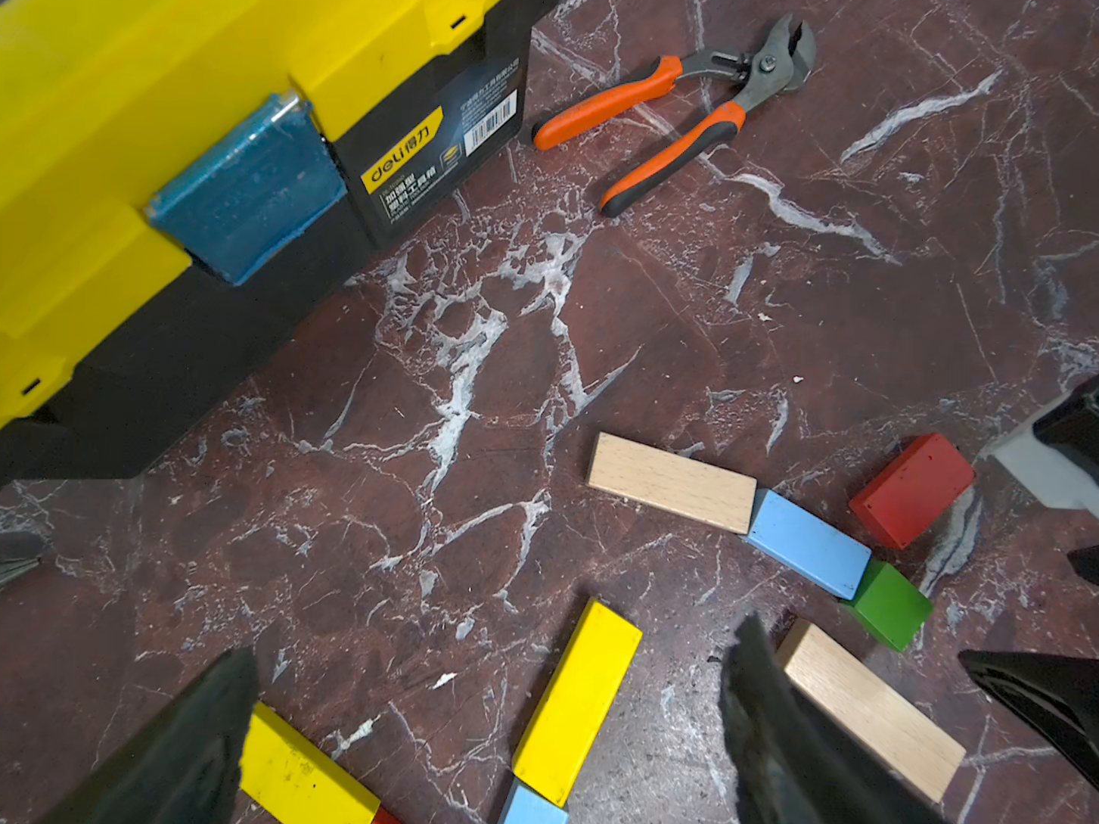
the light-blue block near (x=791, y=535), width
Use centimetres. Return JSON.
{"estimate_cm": 3.0}

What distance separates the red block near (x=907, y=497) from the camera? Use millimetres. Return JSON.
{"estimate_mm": 280}

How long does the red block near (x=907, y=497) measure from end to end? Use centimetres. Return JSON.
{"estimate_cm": 6.5}

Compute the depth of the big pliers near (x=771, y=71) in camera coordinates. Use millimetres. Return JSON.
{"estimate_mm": 337}

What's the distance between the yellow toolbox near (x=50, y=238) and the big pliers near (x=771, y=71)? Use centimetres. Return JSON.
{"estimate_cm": 40.1}

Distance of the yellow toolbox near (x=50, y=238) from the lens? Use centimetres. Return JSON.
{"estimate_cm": 16.1}

